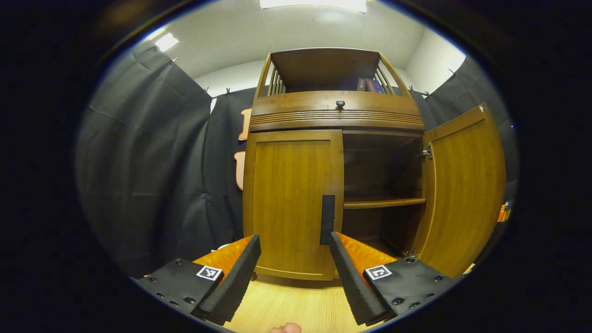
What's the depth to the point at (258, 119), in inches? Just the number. 17.2
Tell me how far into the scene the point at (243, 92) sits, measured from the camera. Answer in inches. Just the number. 42.5
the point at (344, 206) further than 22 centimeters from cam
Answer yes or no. Yes
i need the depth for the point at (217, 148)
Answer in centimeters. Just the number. 101.9
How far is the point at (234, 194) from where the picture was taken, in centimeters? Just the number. 98.8
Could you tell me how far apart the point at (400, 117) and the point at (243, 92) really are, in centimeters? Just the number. 121.4
